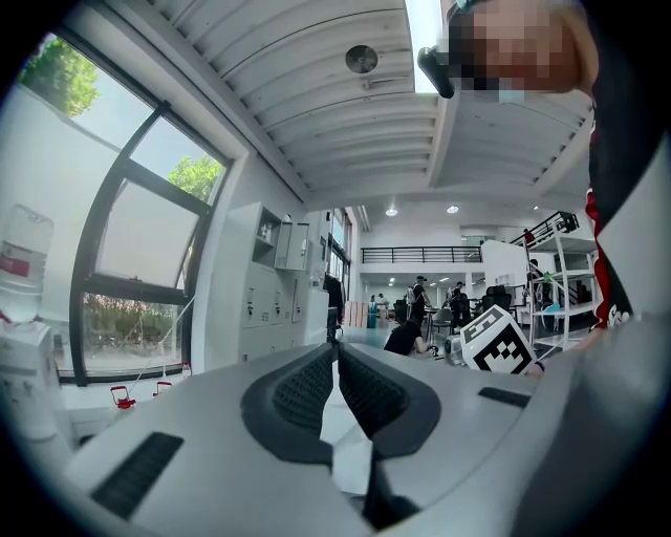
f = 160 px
<question>How far away from the viewer does pixel x=436, y=148 sit (feet)? No need to be exact.</question>
<answer>4 ft</answer>
<question>Distance from camera to pixel x=384, y=259: does it exceed 10 ft? Write 1 for yes and 0 for no.</question>
<answer>1</answer>
<question>Is it more than 5.1 ft from the camera to pixel x=257, y=327? Write 1 for yes and 0 for no.</question>
<answer>0</answer>
<question>From where the camera stands, is pixel x=413, y=145 or pixel x=295, y=197 closer?</question>
<answer>pixel x=413, y=145</answer>
<question>Is the distance from the camera to pixel x=200, y=169 greater than the distance to pixel x=364, y=129? Write 1 for yes and 0 for no.</question>
<answer>0</answer>
<question>Tell me how far it is between pixel x=295, y=197 and pixel x=384, y=259. (Unit: feet) No need to be exact.</question>
<answer>11 ft</answer>
